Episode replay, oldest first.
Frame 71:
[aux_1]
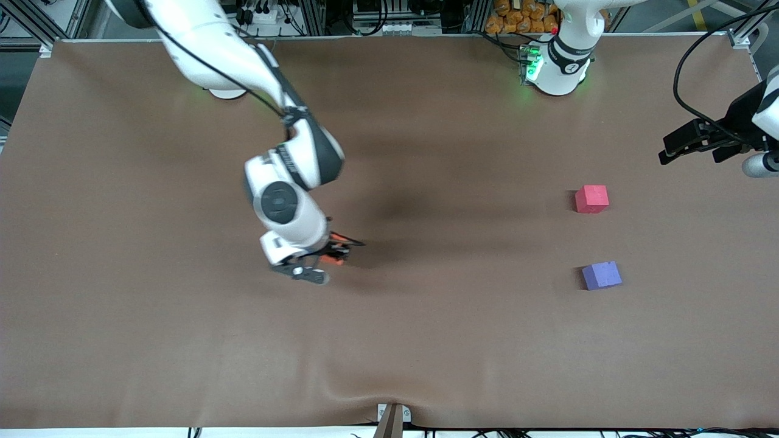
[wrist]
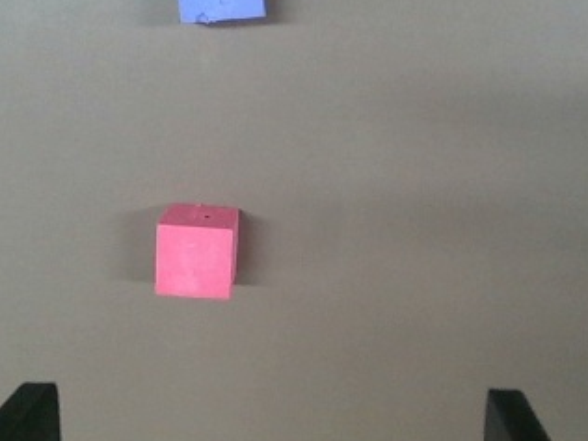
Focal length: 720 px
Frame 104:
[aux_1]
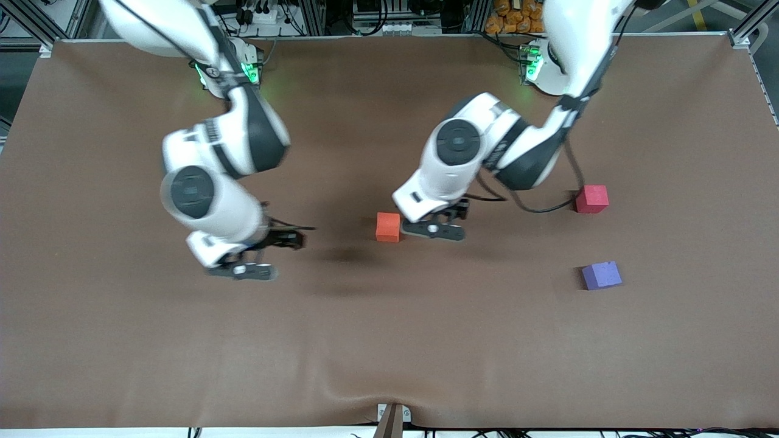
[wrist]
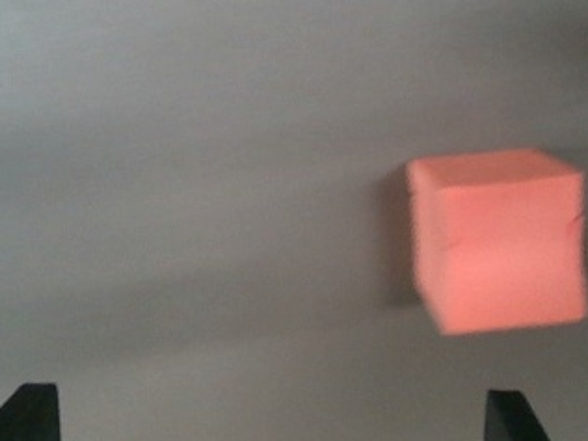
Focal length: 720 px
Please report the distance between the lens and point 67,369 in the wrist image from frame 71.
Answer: ~26.3 inches
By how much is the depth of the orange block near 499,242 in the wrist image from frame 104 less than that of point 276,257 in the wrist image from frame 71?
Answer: 13.9 inches
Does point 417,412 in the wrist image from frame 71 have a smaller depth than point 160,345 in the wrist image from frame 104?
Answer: no
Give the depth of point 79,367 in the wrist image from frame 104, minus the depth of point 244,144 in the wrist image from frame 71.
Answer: -9.7 inches
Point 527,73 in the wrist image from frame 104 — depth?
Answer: ~12.7 inches
